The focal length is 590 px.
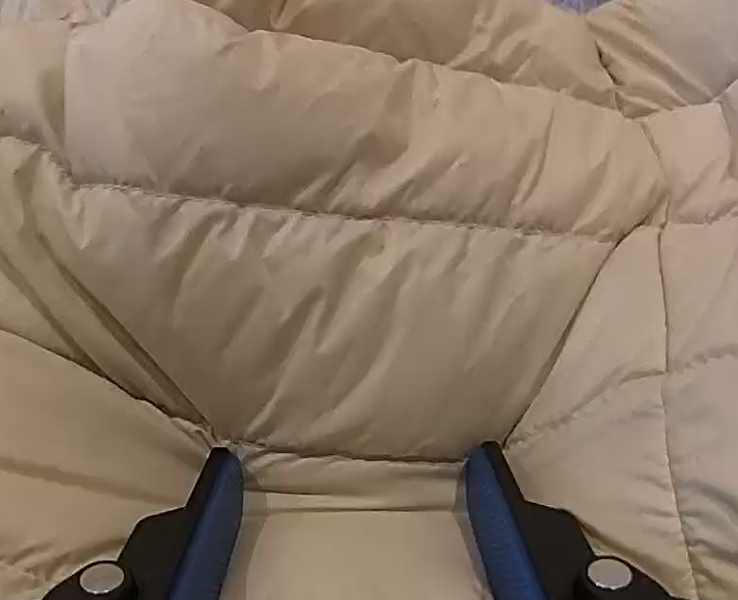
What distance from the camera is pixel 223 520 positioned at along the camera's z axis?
96 mm

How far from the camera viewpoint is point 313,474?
0.120 metres

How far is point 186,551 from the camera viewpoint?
8.1 centimetres

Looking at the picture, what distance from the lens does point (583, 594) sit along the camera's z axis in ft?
0.233

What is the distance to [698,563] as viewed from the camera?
0.087 meters

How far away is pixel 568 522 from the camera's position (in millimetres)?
88

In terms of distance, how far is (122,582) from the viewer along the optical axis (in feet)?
0.231
